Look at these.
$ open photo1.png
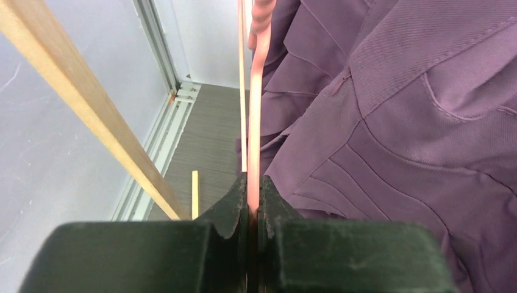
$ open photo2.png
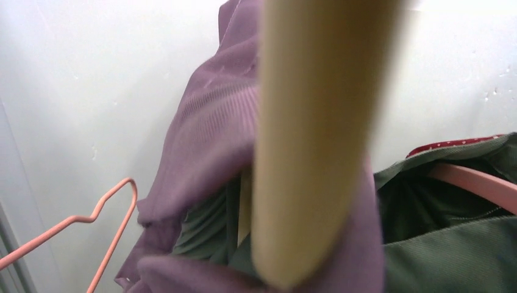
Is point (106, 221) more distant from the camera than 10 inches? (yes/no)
Yes.
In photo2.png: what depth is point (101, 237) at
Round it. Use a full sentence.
Relative to the camera, point (101, 237) sits at a depth of 21 inches.
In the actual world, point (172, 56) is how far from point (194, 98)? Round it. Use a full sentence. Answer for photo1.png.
The direct distance between point (172, 56) and point (194, 98) works out to 5 inches.
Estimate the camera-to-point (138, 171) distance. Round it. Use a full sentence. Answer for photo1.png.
The camera sees point (138, 171) at a depth of 9 inches.
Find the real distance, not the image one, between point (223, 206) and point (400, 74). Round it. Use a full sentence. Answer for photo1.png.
A string stretched from point (223, 206) to point (400, 74) would measure 4 inches.
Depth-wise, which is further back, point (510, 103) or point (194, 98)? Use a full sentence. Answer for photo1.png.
Between point (510, 103) and point (194, 98), the one lying at greater depth is point (194, 98).
